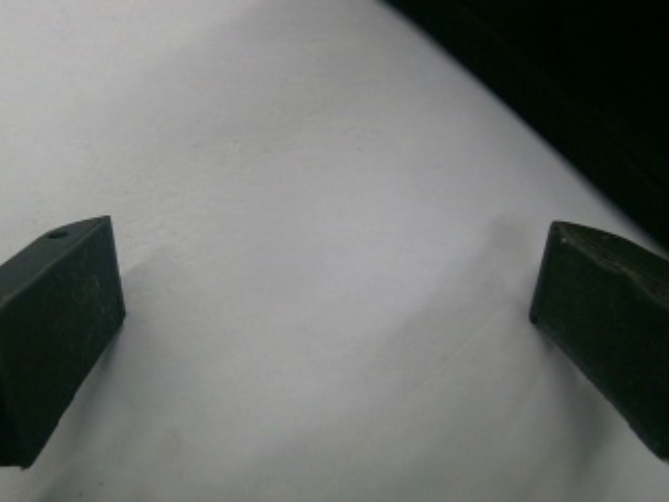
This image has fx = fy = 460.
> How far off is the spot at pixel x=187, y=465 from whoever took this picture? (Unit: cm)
I'd say 9cm.
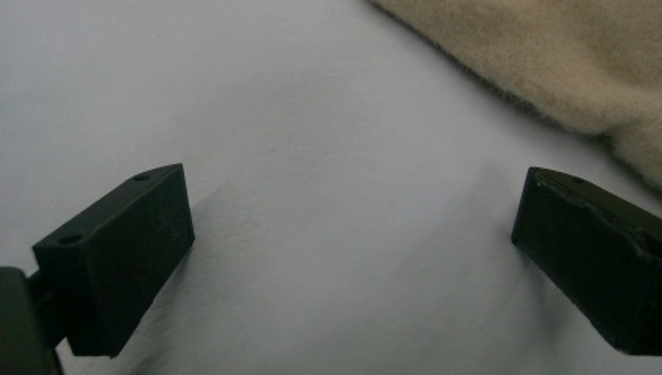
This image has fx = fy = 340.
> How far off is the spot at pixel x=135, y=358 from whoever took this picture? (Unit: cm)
I'd say 9cm.
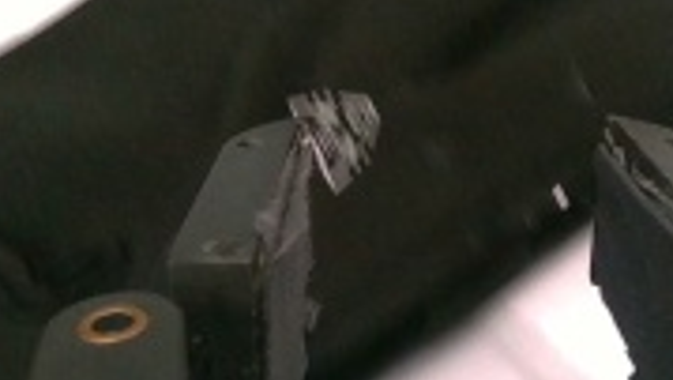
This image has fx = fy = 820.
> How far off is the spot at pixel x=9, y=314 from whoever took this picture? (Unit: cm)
I'd say 15cm.
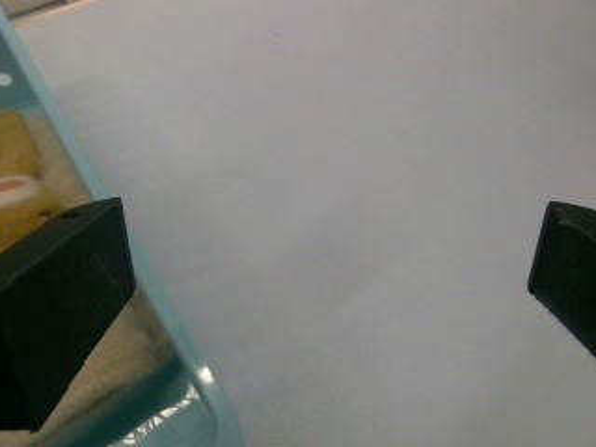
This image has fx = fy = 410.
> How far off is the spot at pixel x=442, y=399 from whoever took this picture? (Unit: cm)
I'd say 20cm.
